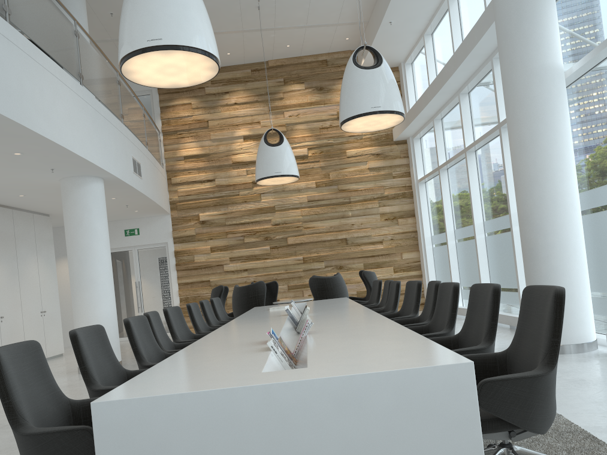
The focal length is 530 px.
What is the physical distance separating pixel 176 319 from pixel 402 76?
984 centimetres

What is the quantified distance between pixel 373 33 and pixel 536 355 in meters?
10.7

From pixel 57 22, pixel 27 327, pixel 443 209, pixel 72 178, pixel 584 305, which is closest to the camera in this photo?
pixel 584 305

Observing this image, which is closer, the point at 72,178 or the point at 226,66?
the point at 72,178

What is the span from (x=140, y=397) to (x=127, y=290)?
12238 mm

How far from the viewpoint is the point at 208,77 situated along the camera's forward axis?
16.6 ft

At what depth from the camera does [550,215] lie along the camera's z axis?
5828 millimetres

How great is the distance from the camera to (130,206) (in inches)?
463

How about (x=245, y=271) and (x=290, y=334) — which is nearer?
(x=290, y=334)

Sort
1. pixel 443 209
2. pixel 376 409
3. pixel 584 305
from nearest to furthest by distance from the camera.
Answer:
pixel 376 409 → pixel 584 305 → pixel 443 209

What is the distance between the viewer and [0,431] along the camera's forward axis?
485cm

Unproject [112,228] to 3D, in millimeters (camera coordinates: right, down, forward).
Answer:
(-4894, 28, 13632)

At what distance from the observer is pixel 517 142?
6.10 metres

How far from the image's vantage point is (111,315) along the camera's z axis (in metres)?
8.41

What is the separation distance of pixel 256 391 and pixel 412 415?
613 mm

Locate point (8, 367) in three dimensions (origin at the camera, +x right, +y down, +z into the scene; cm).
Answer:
(-128, 61, 227)

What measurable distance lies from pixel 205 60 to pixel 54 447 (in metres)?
3.47

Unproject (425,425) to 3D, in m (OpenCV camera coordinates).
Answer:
(0.47, 0.77, 2.01)

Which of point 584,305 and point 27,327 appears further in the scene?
point 27,327

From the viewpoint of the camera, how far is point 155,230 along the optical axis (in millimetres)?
13579

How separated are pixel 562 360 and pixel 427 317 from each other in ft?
5.44

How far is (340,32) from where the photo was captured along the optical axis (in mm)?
12694

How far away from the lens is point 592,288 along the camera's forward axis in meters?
6.41
